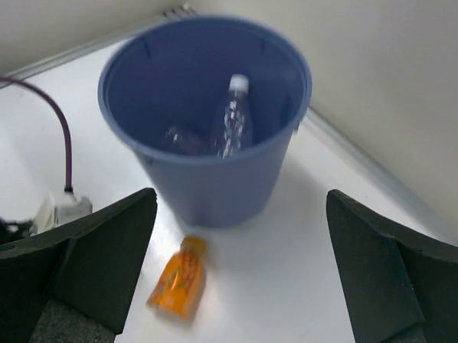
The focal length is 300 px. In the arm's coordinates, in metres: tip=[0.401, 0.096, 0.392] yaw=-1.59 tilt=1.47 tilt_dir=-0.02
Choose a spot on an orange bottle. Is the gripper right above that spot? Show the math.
Orange bottle: at (176, 295)
Where the gripper would land: (234, 307)
Offset right in the image: about -0.081 m
Offset up in the image: about 0.006 m
Image right, in the arm's axes = (cos(yaw), sin(yaw)) = (cos(-1.59), sin(-1.59)) = (-0.019, -1.000)
Image up, in the arm's axes = (-sin(yaw), cos(yaw)) = (1.000, -0.019)
Move = offset right * image right + offset up * image up = -0.081 * (-0.019, -1.000) + 0.006 * (1.000, -0.019) = (0.008, 0.081) m
Target = tip + move = (0.401, 0.096) + (0.008, 0.081) = (0.409, 0.177) m
Length of the move = sqrt(0.008^2 + 0.081^2) = 0.081 m
Lined up (within 0.02 m)? 0.081 >= 0.02, so no
